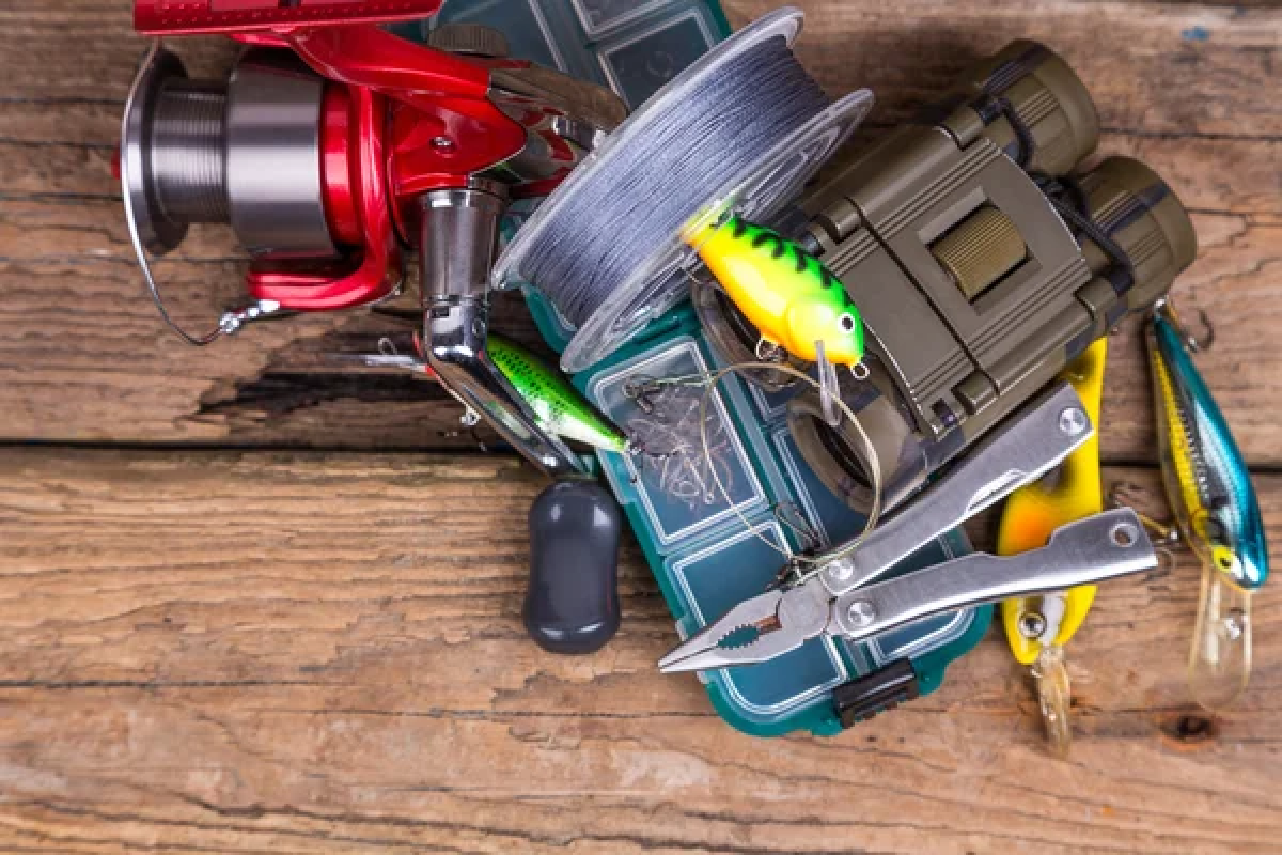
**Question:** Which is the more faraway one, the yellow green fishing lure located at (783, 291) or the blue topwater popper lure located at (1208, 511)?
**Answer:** Farther: the blue topwater popper lure

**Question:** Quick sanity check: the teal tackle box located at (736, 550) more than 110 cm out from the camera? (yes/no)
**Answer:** No.

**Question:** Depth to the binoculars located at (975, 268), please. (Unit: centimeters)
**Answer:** That's 47.0 cm.

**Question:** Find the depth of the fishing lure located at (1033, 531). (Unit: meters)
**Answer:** Looks like 0.505 m.

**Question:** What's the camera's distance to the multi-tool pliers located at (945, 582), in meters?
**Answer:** Maybe 0.490 m.

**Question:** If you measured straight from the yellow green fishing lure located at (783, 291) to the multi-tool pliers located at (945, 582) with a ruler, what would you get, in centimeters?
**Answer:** I get 10.3 cm.

